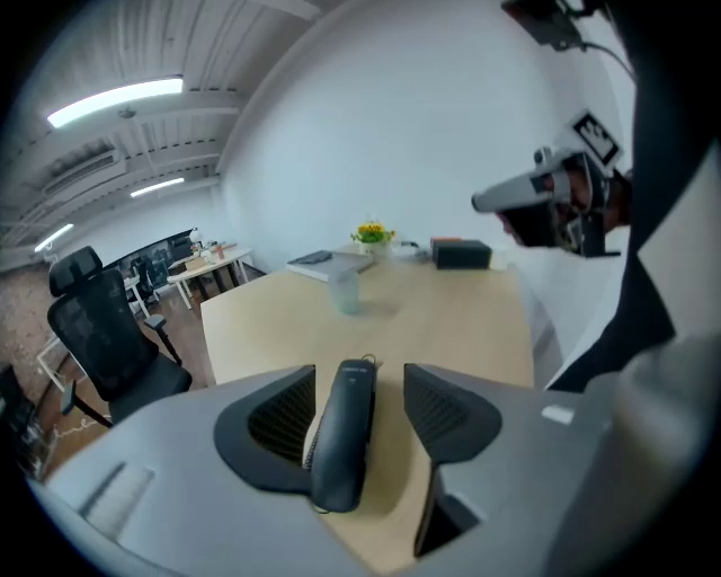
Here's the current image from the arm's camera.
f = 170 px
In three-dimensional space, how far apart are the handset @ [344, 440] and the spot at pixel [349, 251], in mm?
approx 858 millimeters
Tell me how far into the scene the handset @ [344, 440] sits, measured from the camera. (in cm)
The handset @ [344, 440] sits about 13.1 centimeters away.
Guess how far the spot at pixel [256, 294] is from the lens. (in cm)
The camera is 59.5 centimeters from the spot at pixel [256, 294].
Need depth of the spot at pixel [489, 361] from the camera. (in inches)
Roughly 9.6 inches from the viewpoint.
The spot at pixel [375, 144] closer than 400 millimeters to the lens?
no
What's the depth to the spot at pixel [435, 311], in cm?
The spot at pixel [435, 311] sits about 39.7 centimeters away.
